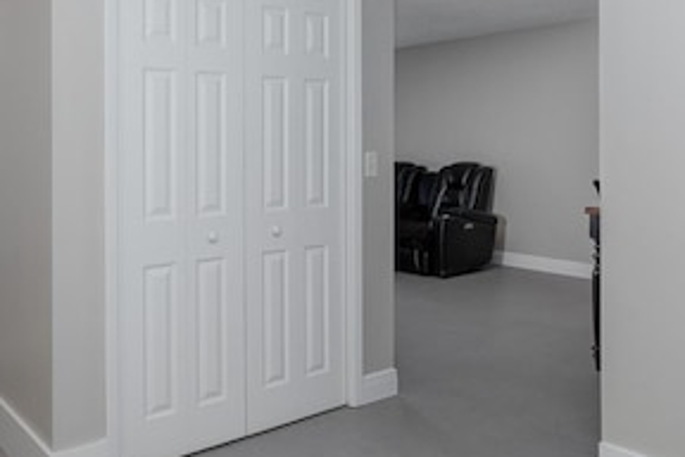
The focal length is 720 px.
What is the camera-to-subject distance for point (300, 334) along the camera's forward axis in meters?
3.49

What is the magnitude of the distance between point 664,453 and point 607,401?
25 centimetres

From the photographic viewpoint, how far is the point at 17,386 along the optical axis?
308cm

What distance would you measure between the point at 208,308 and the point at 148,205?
530 millimetres

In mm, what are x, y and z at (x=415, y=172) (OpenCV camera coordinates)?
(787, -642, 7865)

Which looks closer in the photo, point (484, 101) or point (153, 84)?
point (153, 84)

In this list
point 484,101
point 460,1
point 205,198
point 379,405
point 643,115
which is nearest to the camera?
point 643,115

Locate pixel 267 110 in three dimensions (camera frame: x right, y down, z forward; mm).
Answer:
(-346, -549, 3234)

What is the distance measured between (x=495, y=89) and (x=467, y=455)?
17.2 ft

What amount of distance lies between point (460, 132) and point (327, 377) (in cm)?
507

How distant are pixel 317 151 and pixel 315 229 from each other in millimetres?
381

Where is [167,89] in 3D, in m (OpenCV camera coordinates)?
(-0.73, -0.58, 2.91)

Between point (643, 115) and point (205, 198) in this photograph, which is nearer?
point (643, 115)

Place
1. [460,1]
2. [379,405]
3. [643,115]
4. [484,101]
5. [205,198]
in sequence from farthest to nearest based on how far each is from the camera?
[484,101]
[460,1]
[379,405]
[205,198]
[643,115]

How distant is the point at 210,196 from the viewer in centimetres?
309

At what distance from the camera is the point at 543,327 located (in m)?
5.33

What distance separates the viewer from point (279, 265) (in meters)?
3.37

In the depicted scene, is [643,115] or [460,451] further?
[460,451]

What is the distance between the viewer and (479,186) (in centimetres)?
768

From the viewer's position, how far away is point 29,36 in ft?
9.13

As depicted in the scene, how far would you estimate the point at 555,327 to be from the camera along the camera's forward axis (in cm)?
533

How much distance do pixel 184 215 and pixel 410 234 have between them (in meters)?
4.26

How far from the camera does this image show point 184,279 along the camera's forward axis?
10.0 ft
